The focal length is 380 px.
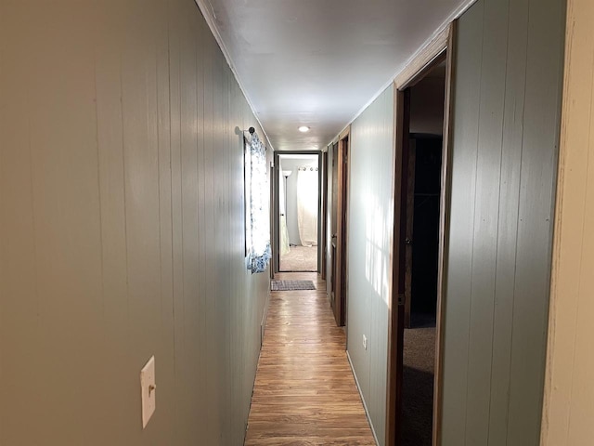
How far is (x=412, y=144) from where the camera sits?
447 centimetres

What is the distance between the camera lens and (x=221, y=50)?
158cm

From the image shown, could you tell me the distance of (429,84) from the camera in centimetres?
241

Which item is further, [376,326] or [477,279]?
[376,326]

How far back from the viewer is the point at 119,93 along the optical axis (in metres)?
0.65

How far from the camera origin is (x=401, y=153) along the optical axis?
2.07 meters

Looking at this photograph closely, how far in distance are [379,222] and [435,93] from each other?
1.01 metres

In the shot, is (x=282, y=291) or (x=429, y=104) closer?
(x=429, y=104)

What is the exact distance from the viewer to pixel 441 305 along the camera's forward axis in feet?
4.58

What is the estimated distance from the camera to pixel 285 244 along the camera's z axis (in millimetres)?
9156

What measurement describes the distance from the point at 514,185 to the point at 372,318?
1.84 meters

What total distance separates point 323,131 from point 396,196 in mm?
2407

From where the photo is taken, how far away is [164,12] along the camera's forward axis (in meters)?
0.88

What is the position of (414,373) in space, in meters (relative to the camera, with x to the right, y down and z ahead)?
(1.02, 1.31, 3.29)

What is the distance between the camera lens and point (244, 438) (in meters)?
2.43

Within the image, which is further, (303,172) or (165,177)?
(303,172)

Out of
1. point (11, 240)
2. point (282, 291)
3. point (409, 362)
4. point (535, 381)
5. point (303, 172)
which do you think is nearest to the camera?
point (11, 240)

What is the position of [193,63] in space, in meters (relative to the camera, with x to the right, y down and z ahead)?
(-0.31, -0.48, 1.15)

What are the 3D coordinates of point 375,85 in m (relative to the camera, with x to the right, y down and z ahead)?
(0.47, -0.82, 2.27)

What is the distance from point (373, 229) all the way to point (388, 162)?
558mm

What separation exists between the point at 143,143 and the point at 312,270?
660cm

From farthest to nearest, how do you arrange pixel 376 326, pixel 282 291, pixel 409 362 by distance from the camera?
pixel 282 291 > pixel 409 362 > pixel 376 326

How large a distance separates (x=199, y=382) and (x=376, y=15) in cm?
137
